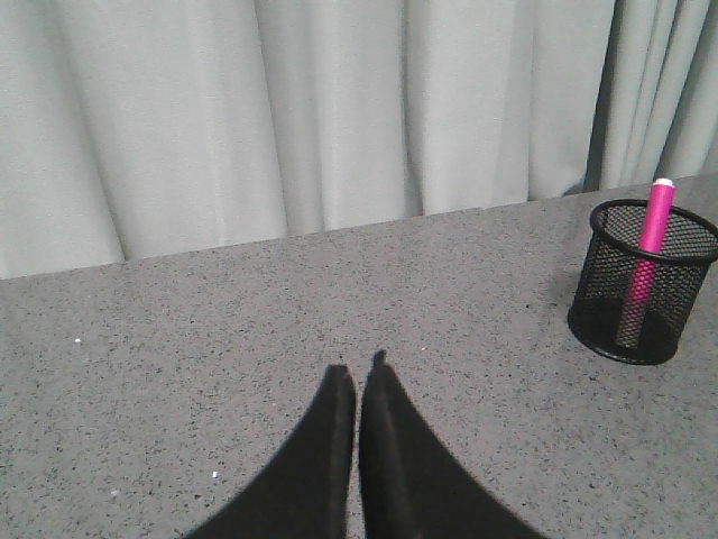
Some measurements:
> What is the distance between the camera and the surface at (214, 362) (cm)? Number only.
41.7
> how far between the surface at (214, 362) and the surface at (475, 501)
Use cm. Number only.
37.4
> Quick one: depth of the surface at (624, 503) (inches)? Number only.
12.8
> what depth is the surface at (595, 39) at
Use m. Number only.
0.587
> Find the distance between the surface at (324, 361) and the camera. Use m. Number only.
0.419
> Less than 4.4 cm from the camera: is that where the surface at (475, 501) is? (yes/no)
No.
